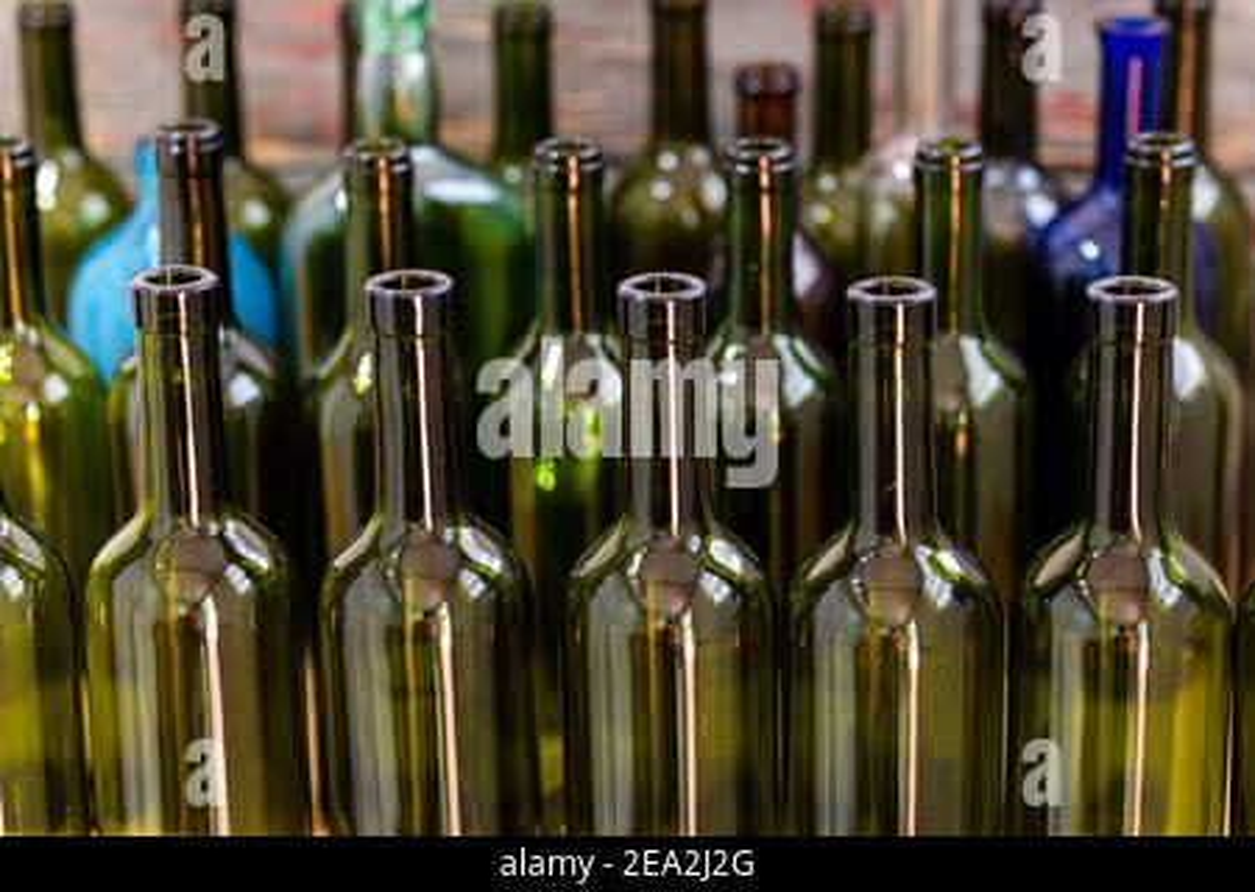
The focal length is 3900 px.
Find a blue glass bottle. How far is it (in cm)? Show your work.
Pixel: (135, 257)
Endpoints: (71, 291), (263, 266)
Size in the image = √((263 - 71)² + (291 - 266)²) = 194 px
True size ≈ 8.6 cm
Depth = focal length × true size / size in the image = 3900 × 8.6 / 194 = 172.9 cm
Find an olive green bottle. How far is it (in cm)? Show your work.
Pixel: (564, 422)
Endpoints: (548, 829), (575, 137)
Size in the image = √((575 - 548)² + (829 - 137)²) = 693 px
True size ≈ 27.8 cm
Depth = focal length × true size / size in the image = 3900 × 27.8 / 693 = 156.5 cm
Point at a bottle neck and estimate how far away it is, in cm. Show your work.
Pixel: (182, 427)
Endpoints: (177, 335), (191, 522)
Size in the image = √((191 - 177)² + (522 - 335)²) = 188 px
True size ≈ 6.8 cm
Depth = focal length × true size / size in the image = 3900 × 6.8 / 188 = 141.1 cm
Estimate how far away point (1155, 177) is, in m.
1.53
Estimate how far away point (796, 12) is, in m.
2.13
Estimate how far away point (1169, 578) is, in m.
1.42
